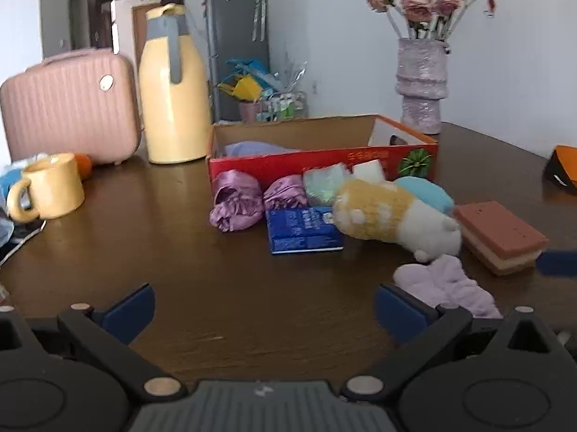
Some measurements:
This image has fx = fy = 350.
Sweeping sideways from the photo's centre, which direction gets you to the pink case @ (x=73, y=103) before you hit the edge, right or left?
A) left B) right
A
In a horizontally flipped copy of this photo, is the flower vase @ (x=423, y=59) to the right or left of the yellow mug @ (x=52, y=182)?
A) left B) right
A
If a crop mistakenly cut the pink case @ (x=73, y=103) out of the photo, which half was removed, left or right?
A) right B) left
B
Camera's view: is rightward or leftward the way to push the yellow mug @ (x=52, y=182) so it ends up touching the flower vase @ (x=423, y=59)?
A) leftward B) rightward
B
